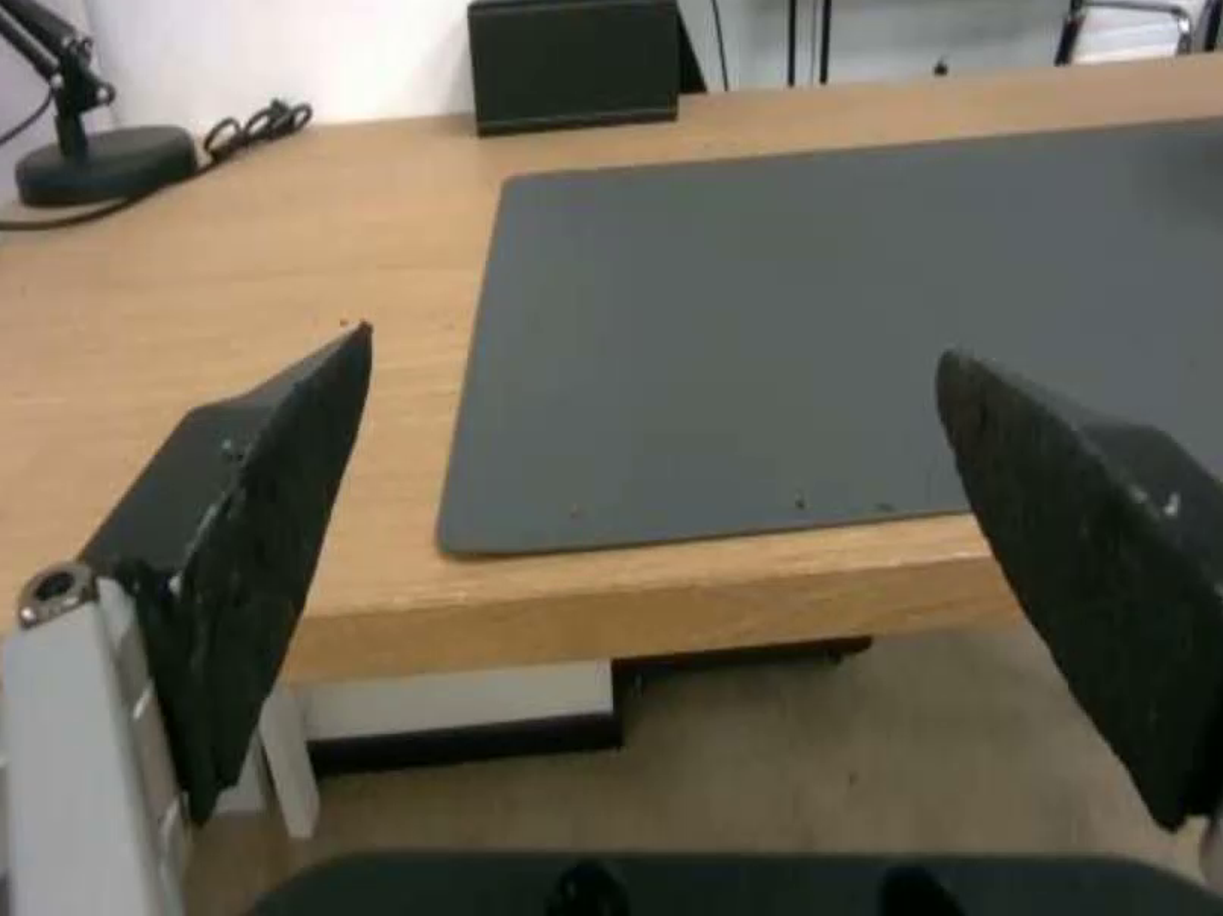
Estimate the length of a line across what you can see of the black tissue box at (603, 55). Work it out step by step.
True size ≈ 19.7 cm
Opposite edges: (473, 66), (677, 49)
Size in pixels = √((677 − 473)² + (66 − 49)²) = 205 px
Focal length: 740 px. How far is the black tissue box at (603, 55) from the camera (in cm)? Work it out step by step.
Distance = focal length × true size ÷ size in pixels = 740 × 19.7 ÷ 205 = 71.1 cm
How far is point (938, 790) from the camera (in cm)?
109.1
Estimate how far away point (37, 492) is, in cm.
29.8
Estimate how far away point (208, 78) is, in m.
0.823
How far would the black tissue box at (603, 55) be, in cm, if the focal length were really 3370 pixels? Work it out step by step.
Distance = focal length × true size ÷ size in pixels = 3370 × 19.7 ÷ 205 = 323.8 cm
